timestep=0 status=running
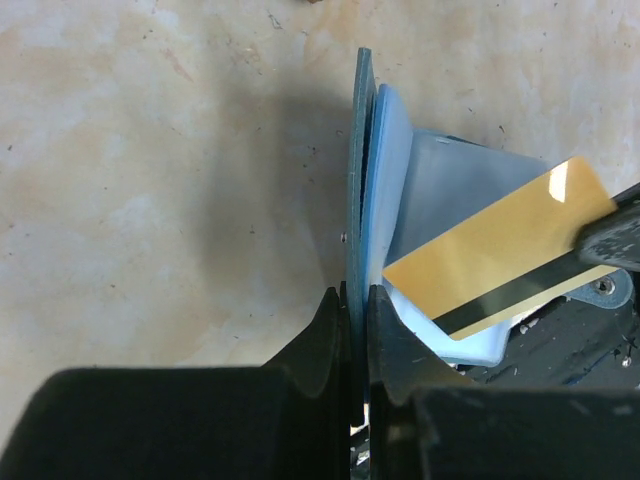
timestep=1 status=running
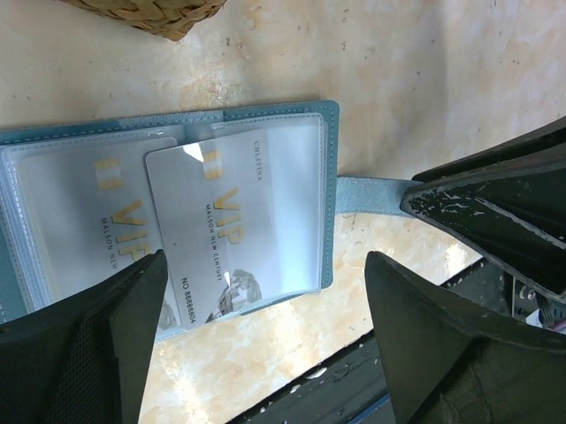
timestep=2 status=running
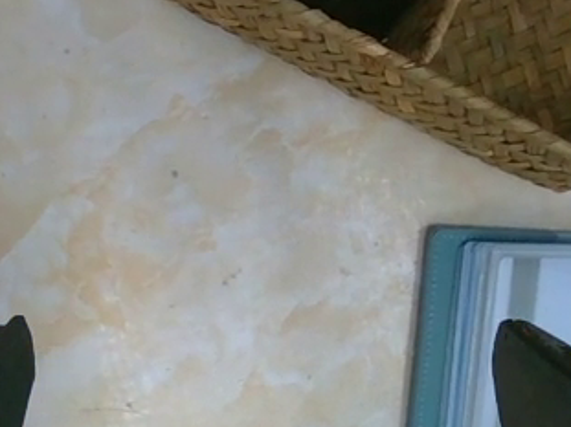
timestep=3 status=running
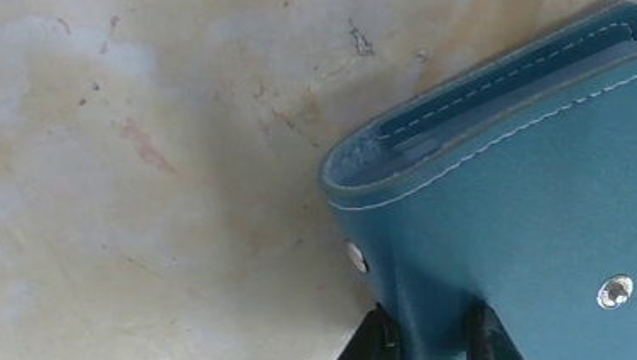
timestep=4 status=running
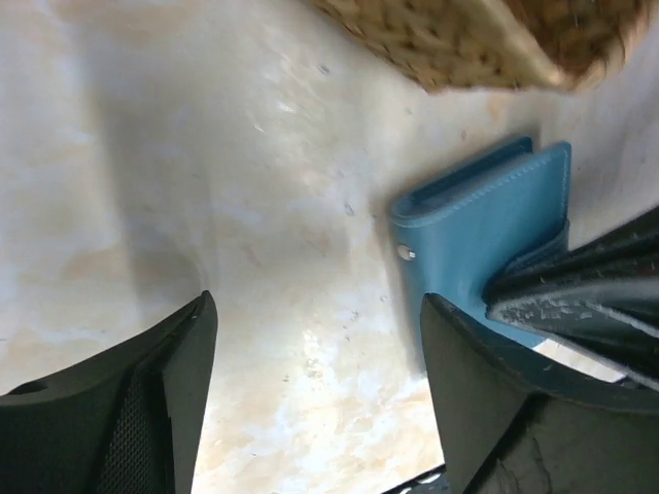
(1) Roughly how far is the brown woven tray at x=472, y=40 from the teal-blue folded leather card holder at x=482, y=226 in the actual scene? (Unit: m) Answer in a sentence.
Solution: That's roughly 0.088 metres.
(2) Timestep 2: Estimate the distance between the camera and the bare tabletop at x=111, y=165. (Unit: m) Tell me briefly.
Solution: Depth: 0.285 metres.
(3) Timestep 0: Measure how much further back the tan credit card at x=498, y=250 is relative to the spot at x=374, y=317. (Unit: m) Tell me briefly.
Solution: 0.047 metres behind.
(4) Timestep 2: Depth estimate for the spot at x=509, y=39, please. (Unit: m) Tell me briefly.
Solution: Estimated at 0.319 metres.
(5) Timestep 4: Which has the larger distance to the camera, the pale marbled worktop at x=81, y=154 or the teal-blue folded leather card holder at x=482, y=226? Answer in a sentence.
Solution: The teal-blue folded leather card holder is farther.
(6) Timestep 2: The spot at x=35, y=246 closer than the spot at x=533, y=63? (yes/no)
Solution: Yes
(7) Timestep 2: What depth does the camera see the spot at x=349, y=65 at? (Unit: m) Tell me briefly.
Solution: About 0.263 metres from the camera.
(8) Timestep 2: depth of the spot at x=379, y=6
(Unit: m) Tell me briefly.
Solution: Looks like 0.271 metres.
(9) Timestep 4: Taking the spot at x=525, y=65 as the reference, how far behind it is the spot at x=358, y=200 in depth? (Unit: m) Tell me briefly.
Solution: Roughly 0.066 metres farther from the camera.
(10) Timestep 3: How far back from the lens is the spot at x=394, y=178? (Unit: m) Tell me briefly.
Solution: Maybe 0.117 metres.
